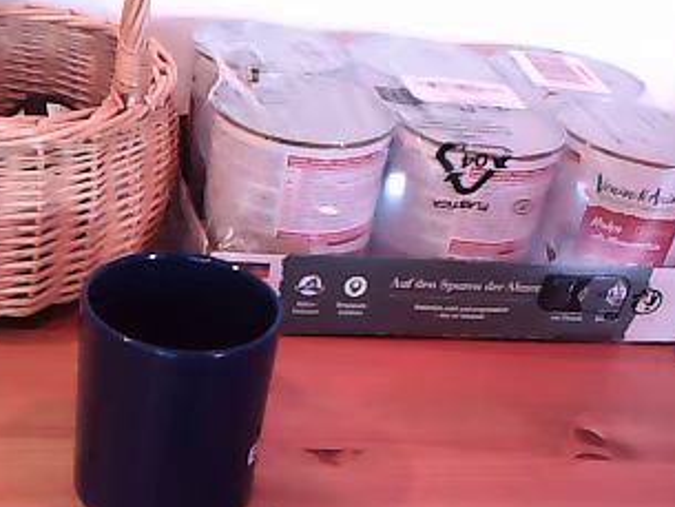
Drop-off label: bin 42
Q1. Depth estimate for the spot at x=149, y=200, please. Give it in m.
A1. 0.564

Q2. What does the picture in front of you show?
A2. It shows a dark blue mug on a reddish wooden surface, with a wicker basket and a tray of plastic-wrapped cans behind it.

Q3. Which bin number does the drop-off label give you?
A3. The label gives bin 42.

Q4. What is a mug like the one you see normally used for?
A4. Drinking hot beverages

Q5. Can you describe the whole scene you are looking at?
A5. A dark blue mug stands on a reddish wooden surface near the front left. Behind it are a woven wicker basket on the left and a pack of cans wrapped in clear plastic, sitting in a low cardboard tray with a dark printed front. The background is a plain, bright white.

